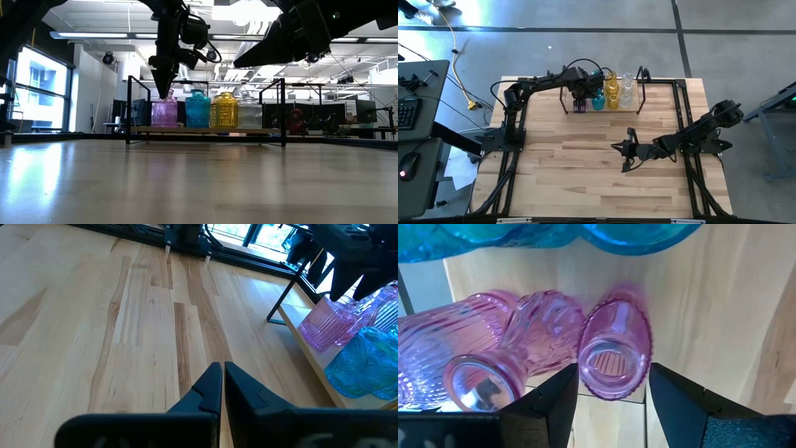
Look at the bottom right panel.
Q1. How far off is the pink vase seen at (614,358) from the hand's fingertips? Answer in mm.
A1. 8mm

